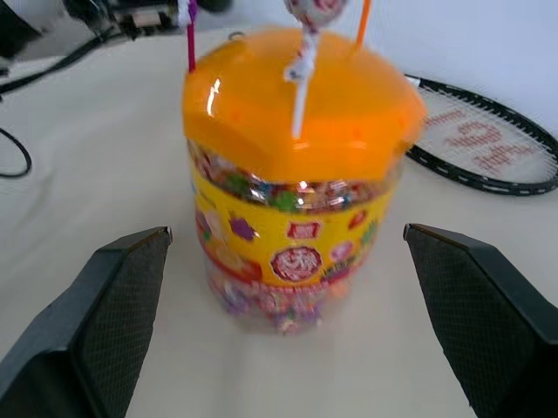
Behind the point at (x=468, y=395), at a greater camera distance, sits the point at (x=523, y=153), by 43.8 cm.
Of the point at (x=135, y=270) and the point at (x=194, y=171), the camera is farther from the point at (x=194, y=171).
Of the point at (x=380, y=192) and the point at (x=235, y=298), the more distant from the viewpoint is the point at (x=235, y=298).
